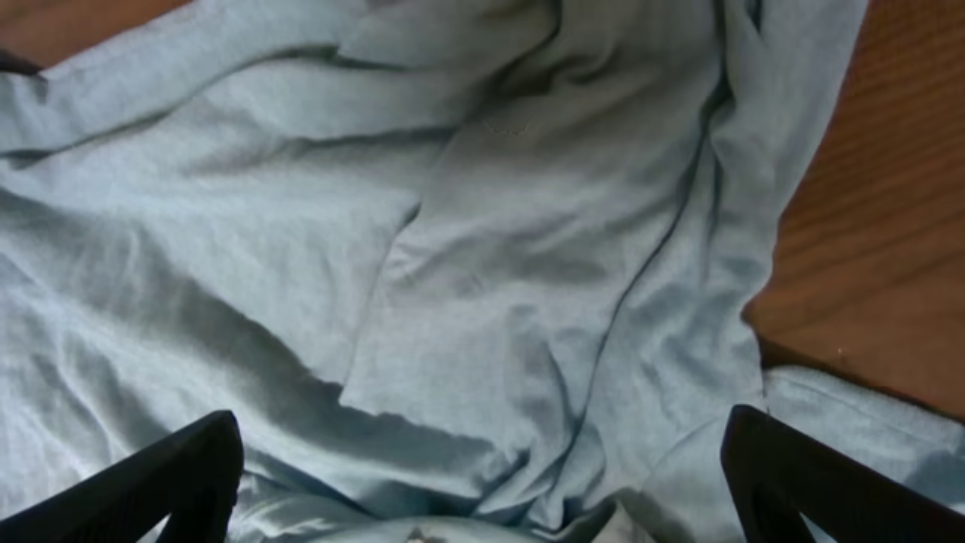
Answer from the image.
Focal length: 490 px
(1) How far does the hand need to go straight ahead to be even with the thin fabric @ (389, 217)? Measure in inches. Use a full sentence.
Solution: The forward distance from the fingertips along the tool axis to the thin fabric is 4.7 in.
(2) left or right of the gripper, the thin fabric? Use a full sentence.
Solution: Relative to my fingers, the thin fabric is on my left.
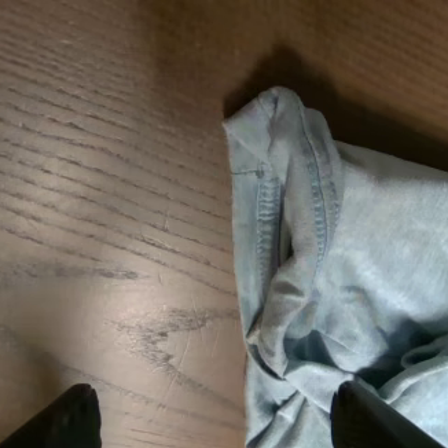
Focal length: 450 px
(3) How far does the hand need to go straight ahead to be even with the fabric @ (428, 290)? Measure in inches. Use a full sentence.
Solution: The forward distance from the fingertips along the tool axis to the fabric is 4.3 in.
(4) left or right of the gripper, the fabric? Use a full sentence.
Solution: Relative to my fingers, the fabric is on my right.
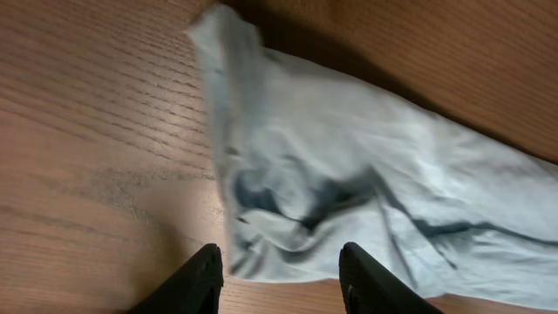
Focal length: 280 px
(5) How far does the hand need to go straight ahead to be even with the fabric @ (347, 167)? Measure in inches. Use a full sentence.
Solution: The forward distance from the fingertips along the tool axis to the fabric is 4.3 in.
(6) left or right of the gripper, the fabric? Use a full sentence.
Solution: Relative to my fingers, the fabric is on my right.
